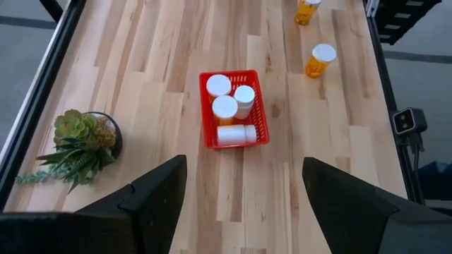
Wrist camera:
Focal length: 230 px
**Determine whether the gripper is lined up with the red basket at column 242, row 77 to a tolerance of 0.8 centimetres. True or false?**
False.

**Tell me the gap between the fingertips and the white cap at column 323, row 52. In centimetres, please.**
44.3 centimetres.

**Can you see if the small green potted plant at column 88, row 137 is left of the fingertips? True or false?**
True.

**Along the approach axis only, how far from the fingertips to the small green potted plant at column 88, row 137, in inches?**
8.6 inches.

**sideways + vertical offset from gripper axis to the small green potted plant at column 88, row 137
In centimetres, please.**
Left by 21.9 centimetres, down by 7.2 centimetres.

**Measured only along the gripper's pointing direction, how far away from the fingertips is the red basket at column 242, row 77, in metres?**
0.367 metres.

